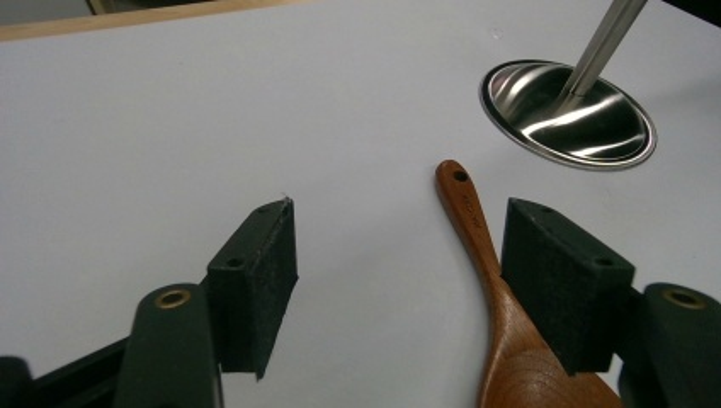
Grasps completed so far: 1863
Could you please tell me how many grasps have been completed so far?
1863 grasps

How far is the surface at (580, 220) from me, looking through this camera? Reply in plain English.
The surface at (580, 220) sits about 24.3 centimetres away.

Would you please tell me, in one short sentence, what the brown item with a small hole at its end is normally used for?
It is normally used for stirring or serving food.

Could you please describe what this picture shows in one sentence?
A dark two-jawed gripper is over a white tabletop with a reddish-brown wooden spoon and a shiny round metal base with a rod rising from it.

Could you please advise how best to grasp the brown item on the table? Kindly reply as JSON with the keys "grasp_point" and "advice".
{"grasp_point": "the narrow handle", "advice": "Close the jaws gently across the handle and lift slowly, as the wider end may make it tilt."}

